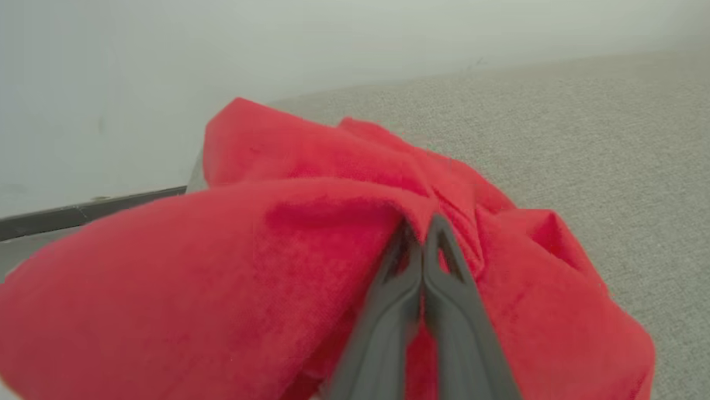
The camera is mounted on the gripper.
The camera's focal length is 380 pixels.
Operator: Need the closer of pixel column 211, row 105 and pixel column 614, row 169 to the camera. Answer in a sentence.
Robot: In the comparison between pixel column 211, row 105 and pixel column 614, row 169, the closer to the camera is pixel column 614, row 169.
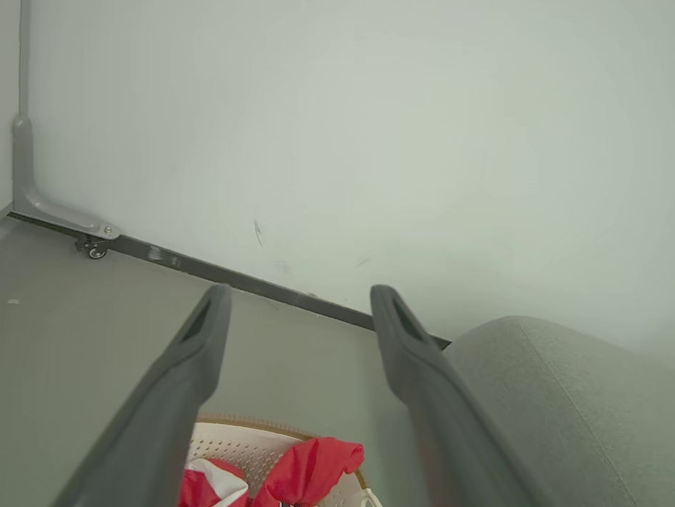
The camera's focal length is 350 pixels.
Operator: Need the closer of pixel column 78, row 223 and pixel column 20, row 456 to the camera. Answer in a sentence.
Robot: In the comparison between pixel column 78, row 223 and pixel column 20, row 456, the closer to the camera is pixel column 20, row 456.
